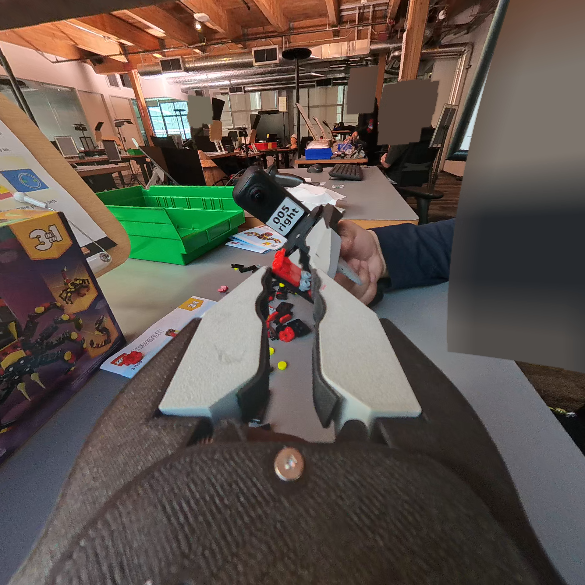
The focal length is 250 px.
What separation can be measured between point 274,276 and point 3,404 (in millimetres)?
202

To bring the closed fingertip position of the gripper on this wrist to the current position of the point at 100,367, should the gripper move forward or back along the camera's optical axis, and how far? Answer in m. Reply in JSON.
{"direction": "forward", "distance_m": 0.080}

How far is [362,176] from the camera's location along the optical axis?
1062 millimetres

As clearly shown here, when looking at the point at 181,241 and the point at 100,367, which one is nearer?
the point at 100,367

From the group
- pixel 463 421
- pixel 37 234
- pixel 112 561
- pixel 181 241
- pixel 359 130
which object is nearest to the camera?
pixel 112 561

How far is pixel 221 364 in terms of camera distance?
7.5cm

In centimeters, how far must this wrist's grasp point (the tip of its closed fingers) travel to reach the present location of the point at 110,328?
20.7

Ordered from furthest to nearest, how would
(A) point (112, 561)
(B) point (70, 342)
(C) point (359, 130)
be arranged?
(C) point (359, 130)
(B) point (70, 342)
(A) point (112, 561)

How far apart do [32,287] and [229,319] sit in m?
0.18

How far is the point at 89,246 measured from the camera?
293 millimetres

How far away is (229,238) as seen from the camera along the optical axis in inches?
21.31

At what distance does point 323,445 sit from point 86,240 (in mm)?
361

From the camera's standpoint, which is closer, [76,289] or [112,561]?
[112,561]

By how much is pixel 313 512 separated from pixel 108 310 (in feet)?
0.89

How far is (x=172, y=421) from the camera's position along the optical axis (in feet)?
0.20

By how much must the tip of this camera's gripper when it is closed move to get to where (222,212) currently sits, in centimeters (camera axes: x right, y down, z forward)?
(-16.3, -17.1, 41.9)

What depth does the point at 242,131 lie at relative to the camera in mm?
3890

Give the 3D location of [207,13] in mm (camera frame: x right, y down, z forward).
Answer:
(-1560, -5103, 4495)

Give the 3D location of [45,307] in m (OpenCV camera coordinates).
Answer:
(-0.186, 0.012, 0.185)

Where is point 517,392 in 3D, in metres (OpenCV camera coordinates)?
(0.182, 0.081, 0.199)

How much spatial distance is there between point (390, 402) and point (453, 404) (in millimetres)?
17

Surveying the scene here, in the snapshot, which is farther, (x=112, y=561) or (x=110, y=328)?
(x=110, y=328)

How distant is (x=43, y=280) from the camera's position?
182 millimetres

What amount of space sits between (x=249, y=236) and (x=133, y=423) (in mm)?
505

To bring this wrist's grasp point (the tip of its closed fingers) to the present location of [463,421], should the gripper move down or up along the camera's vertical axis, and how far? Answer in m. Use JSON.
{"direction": "down", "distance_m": 0.047}

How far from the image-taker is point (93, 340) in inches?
8.87

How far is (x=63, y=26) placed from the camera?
15.585 feet
